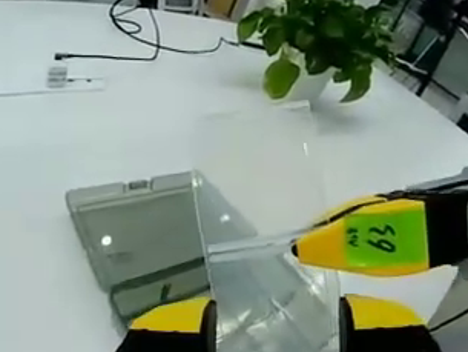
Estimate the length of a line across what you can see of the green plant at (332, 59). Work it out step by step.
Real size ≈ 26.2 cm
Edges: (282, 8), (365, 93)
Size in the image = √((365 - 282)² + (93 - 8)²) = 119 px
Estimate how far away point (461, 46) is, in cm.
485.9
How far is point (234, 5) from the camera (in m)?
4.33
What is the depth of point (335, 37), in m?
0.62
